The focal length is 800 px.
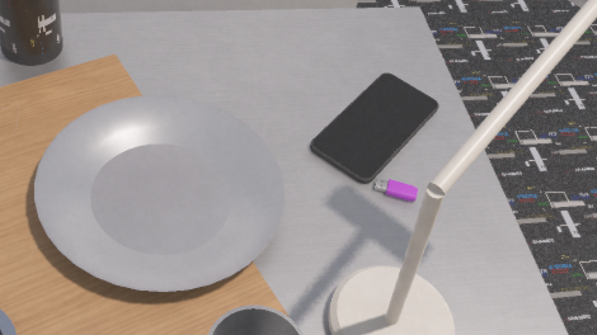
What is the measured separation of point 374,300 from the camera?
0.708 m

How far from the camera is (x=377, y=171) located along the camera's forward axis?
2.688 feet

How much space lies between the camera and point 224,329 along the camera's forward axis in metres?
0.584

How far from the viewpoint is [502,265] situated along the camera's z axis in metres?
0.779

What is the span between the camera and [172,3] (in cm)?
119.0

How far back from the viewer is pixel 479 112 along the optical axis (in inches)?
77.48

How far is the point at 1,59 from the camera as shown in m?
0.844

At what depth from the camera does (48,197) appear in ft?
2.356
